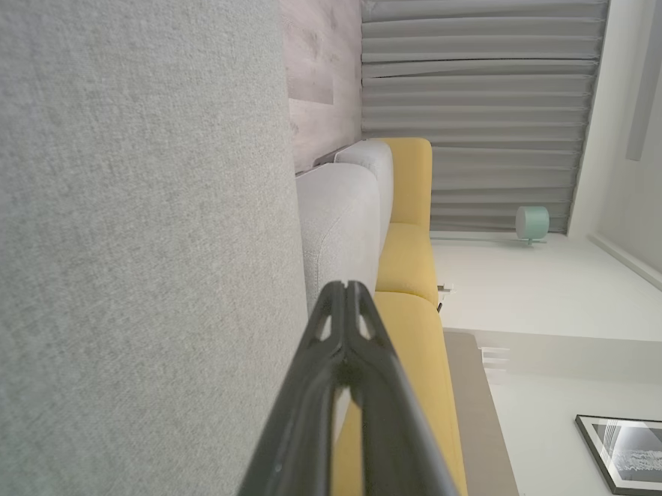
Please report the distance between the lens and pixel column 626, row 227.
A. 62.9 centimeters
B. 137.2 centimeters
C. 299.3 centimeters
C. 299.3 centimeters

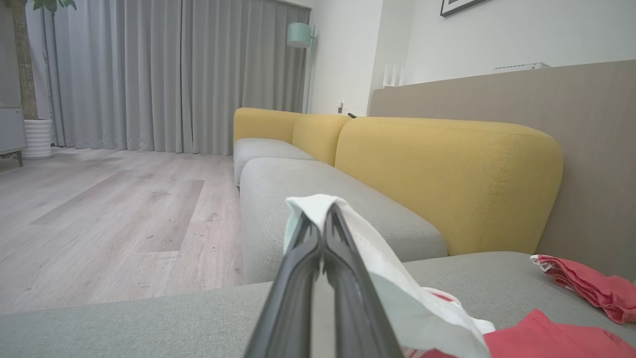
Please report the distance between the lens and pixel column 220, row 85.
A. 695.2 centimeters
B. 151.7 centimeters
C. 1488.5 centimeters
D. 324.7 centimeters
D. 324.7 centimeters

